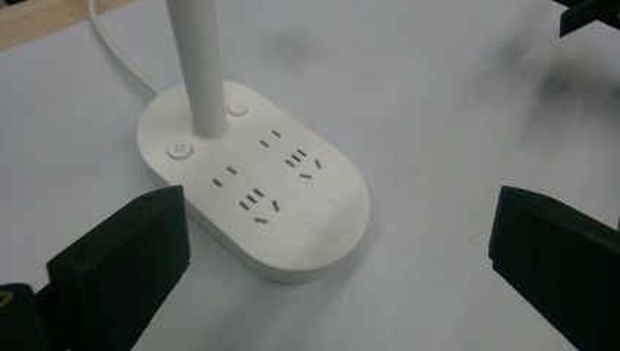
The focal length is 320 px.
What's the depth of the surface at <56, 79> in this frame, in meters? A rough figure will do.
Around 0.26 meters.
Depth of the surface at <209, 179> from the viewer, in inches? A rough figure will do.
8 inches from the camera.
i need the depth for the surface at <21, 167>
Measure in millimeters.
It's 219 millimeters away.
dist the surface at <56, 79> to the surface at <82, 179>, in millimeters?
Close to 107 millimeters.
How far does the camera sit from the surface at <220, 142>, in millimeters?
Its depth is about 219 millimeters.
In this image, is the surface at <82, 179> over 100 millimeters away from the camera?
yes
